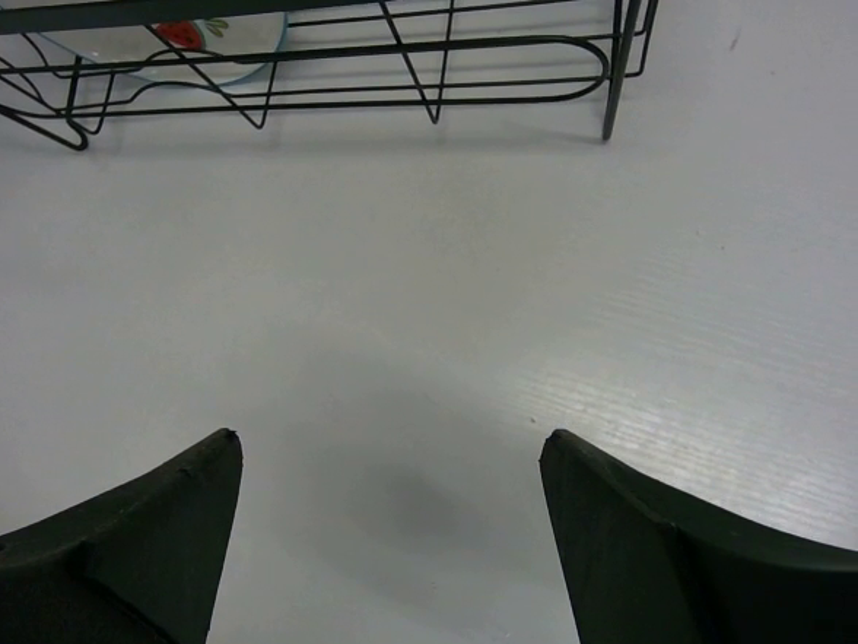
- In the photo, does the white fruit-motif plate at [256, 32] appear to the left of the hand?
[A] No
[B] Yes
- B
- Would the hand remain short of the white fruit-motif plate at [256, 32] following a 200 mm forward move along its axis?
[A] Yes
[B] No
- A
